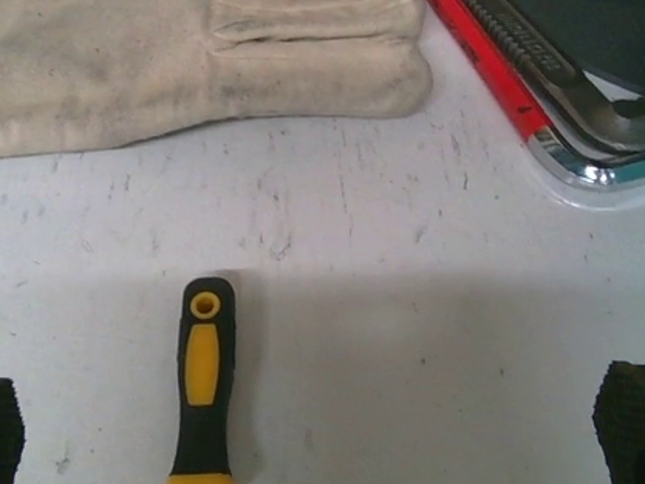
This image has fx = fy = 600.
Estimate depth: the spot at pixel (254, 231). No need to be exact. 20 cm.
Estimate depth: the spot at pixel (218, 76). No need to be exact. 21 cm.
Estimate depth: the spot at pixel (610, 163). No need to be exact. 21 cm.
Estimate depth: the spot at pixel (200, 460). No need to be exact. 15 cm.
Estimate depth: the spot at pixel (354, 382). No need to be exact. 18 cm.
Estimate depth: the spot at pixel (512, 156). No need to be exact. 22 cm.
